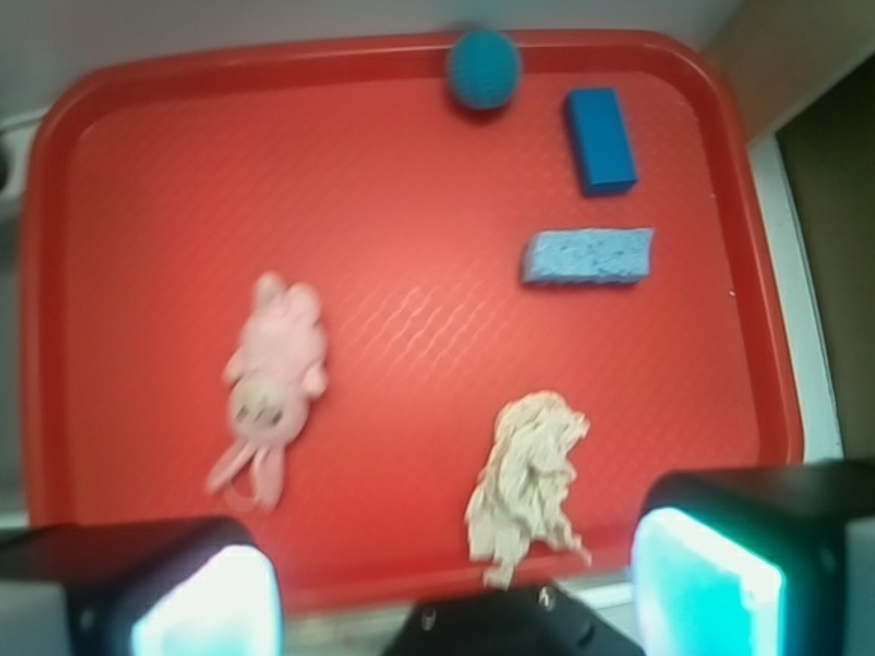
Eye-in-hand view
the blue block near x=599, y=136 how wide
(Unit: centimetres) Around 3.1 centimetres.
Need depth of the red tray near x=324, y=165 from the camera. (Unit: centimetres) Around 27.5 centimetres.
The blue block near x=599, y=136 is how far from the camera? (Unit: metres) Around 0.277 metres.
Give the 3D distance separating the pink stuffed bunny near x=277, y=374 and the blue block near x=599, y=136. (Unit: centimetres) Around 21.7 centimetres.
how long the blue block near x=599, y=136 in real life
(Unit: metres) Around 0.062 metres.
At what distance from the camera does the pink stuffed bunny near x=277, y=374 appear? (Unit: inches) Around 9.5 inches.
